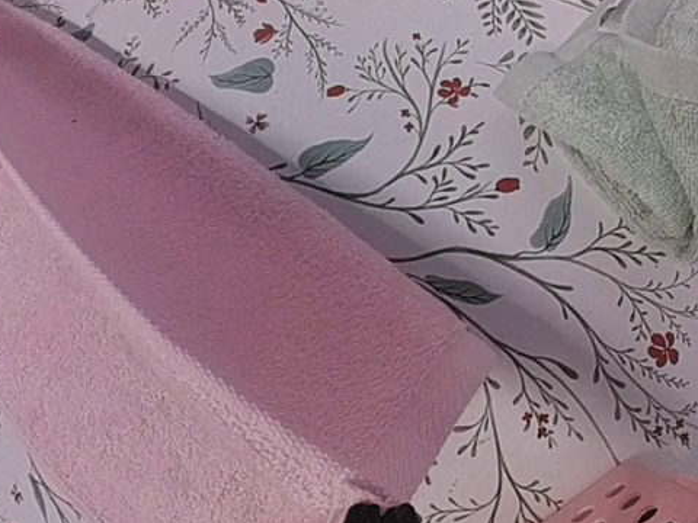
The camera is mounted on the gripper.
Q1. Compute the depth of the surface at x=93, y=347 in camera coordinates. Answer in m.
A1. Depth: 0.214 m.

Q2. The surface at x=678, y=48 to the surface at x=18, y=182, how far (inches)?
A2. Around 11.8 in, point to point.

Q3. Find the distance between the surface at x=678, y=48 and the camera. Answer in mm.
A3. The camera is 140 mm from the surface at x=678, y=48.

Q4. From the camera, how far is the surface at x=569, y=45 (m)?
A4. Depth: 0.169 m.

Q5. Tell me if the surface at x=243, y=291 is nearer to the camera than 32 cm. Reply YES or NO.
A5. YES

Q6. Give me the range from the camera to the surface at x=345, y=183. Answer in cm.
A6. Depth: 20.2 cm.

